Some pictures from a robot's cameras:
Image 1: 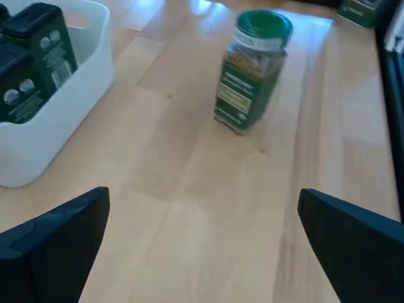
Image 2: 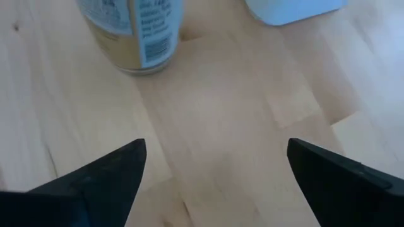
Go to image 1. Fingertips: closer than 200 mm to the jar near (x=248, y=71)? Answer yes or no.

Yes.

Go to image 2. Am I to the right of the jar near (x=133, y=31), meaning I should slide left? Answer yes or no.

Yes.

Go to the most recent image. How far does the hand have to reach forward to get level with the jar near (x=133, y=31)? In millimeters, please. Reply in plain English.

Along the gripper's pointing direction, the jar near (x=133, y=31) lies ahead of the fingertips by 18 mm.

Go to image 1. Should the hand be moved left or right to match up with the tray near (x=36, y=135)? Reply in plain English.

To reach the tray near (x=36, y=135), the hand has to go left.

